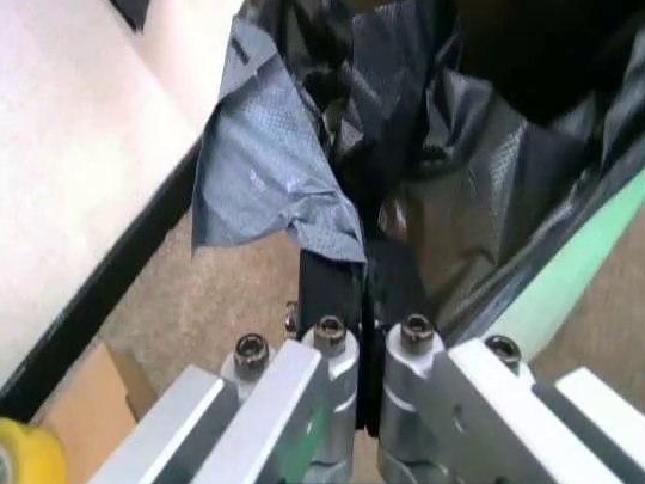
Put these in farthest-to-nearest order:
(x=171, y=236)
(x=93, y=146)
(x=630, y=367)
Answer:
1. (x=171, y=236)
2. (x=93, y=146)
3. (x=630, y=367)

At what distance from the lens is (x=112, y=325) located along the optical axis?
1.615 ft

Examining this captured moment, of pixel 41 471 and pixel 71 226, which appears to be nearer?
pixel 41 471

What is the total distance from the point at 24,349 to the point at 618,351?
62.2 centimetres

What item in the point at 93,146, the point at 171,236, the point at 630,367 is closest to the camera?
the point at 630,367

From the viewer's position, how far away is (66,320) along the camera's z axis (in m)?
0.471

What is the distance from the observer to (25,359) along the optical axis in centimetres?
45.7

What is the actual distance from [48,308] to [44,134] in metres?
0.168

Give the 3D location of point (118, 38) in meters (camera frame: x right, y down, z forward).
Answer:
(-0.215, -0.161, 0.396)

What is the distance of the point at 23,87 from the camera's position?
35.3 cm

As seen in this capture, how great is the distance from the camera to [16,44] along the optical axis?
13.28 inches

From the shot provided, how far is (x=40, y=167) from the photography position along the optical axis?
0.389 m

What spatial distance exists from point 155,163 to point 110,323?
16.8 centimetres

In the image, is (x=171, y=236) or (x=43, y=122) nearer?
(x=43, y=122)

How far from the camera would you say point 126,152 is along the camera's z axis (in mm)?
448

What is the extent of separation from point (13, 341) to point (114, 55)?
276mm

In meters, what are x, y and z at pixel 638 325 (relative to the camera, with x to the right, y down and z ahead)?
(0.272, 0.054, 0.334)

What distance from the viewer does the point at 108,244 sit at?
477 mm

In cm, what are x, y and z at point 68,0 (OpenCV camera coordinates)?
(-24.1, -17.2, 35.3)

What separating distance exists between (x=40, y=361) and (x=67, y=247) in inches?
4.65

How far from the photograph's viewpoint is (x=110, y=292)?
494 mm

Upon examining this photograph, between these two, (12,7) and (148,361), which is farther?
(148,361)

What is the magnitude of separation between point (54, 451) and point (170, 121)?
11.47 inches
